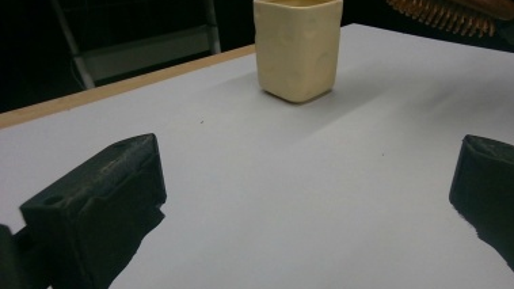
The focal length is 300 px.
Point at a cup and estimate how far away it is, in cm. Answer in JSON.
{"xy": [296, 16], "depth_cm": 29.6}
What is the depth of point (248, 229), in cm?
20.9
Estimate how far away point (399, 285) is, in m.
0.17
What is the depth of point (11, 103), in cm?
128.6
